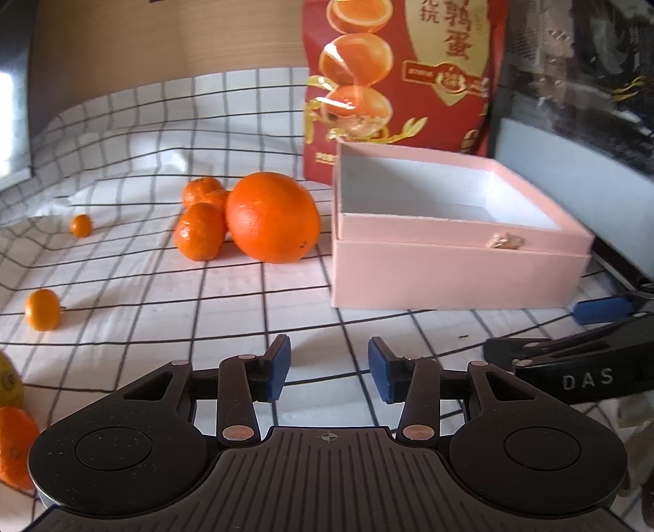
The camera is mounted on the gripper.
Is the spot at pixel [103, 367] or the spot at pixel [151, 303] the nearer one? The spot at pixel [103, 367].
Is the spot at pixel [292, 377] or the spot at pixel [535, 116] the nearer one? The spot at pixel [292, 377].
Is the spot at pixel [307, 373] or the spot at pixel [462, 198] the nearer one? The spot at pixel [307, 373].
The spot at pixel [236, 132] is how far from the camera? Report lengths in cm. 39 centimeters.
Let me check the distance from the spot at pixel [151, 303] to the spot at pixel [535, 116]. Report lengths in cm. 54 centimeters.
